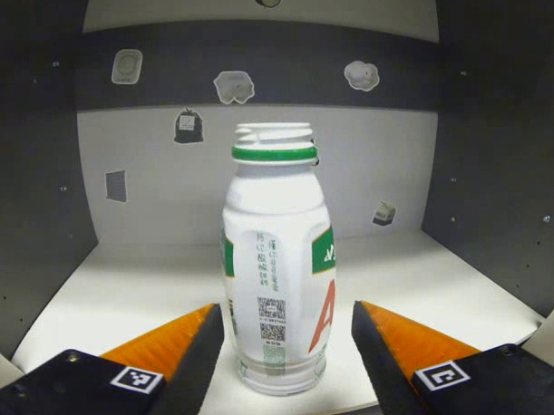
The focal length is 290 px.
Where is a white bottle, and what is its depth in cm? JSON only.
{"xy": [276, 218], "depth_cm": 10.6}
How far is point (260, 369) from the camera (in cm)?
12.8
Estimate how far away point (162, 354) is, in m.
0.08
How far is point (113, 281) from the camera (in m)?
0.27
